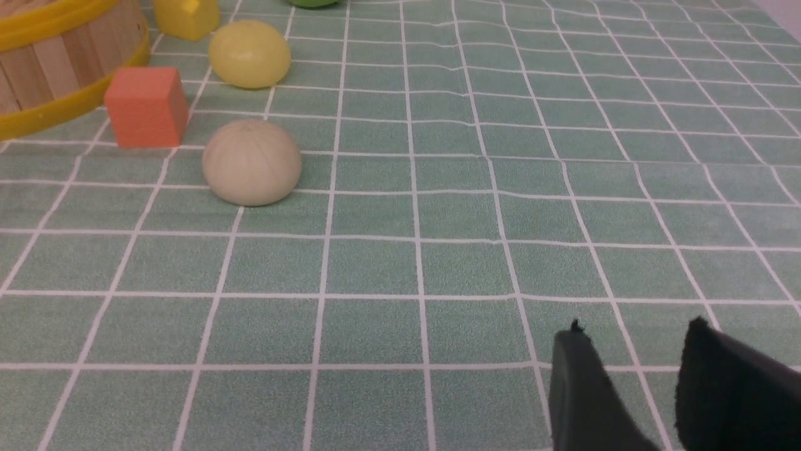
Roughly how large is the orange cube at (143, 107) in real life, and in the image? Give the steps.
True size: about 4.7 cm
Opposite edges: (106, 107), (188, 107)
Size in pixels = 188 - 106 = 82 px
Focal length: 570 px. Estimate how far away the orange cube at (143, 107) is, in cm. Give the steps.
Distance = focal length * true size / size in pixels = 570 * 4.7 / 82 = 32.7 cm
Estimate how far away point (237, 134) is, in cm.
30.2
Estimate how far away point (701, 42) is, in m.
0.52
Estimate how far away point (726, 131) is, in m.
0.40
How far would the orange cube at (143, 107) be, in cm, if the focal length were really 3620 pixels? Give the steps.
Distance = focal length * true size / size in pixels = 3620 * 4.7 / 82 = 207.5 cm
